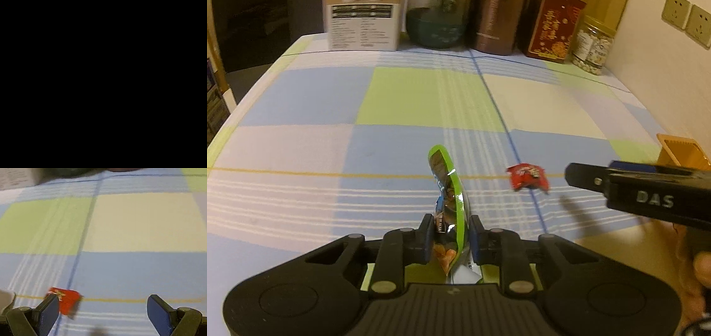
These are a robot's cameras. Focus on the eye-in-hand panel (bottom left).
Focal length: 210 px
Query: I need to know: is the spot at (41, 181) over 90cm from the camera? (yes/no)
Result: no
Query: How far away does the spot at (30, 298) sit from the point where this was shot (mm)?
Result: It's roughly 230mm from the lens.
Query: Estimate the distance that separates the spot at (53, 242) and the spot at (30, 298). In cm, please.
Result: It's about 9.5cm.
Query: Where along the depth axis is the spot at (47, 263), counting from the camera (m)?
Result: 0.269m.
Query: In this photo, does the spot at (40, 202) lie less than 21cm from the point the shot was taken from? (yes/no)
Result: no
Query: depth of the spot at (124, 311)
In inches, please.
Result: Estimated at 8.0in.
